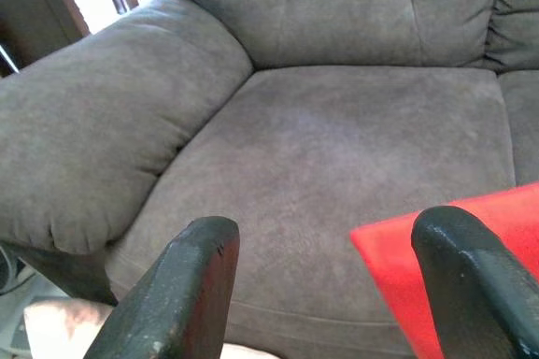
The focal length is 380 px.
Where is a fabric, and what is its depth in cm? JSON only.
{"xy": [96, 118], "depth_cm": 49.6}
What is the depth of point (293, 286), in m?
0.426
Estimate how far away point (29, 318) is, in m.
0.542
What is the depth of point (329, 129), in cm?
54.0
